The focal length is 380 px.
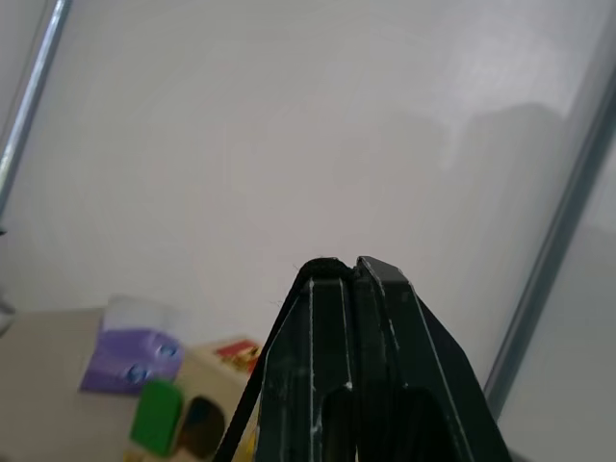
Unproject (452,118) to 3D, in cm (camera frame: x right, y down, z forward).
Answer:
(25.6, -19.1, 64.4)

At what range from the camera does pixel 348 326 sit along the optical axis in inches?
2.73

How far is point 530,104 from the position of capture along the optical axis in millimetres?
612

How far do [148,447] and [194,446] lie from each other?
40 millimetres

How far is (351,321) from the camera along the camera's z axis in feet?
0.231

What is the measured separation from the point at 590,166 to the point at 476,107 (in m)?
0.196

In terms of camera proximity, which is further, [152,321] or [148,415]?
[152,321]

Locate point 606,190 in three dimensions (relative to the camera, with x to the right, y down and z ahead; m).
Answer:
(0.465, -0.063, 0.574)

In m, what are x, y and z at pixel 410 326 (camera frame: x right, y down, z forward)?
(0.019, 0.017, 0.066)

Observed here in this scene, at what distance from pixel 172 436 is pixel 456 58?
679 millimetres

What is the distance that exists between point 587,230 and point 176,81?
81.8 centimetres

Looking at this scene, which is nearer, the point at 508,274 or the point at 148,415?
the point at 148,415

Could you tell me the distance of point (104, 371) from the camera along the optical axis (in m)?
0.407

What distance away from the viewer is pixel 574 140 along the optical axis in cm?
59.8

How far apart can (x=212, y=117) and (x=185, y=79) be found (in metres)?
0.116

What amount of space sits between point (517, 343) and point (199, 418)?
0.518 meters

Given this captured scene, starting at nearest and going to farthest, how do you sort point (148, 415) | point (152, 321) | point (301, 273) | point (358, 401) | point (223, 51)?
point (358, 401) → point (301, 273) → point (148, 415) → point (152, 321) → point (223, 51)

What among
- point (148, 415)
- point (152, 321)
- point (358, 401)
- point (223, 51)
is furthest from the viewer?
point (223, 51)

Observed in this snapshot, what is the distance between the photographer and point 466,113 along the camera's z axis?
25.12 inches

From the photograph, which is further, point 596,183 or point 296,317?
point 596,183

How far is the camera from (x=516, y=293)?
60.1 centimetres

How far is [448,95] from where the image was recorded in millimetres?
646

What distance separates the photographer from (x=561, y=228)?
1.939 ft
